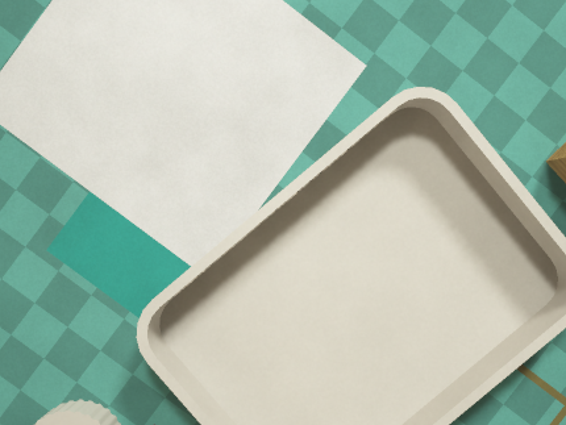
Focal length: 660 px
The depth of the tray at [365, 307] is 0.25 m.
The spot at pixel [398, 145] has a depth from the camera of 0.25 m.
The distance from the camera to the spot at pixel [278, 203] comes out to 0.23 m.
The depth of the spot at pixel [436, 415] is 0.23 m.
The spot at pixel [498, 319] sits 0.24 m from the camera.
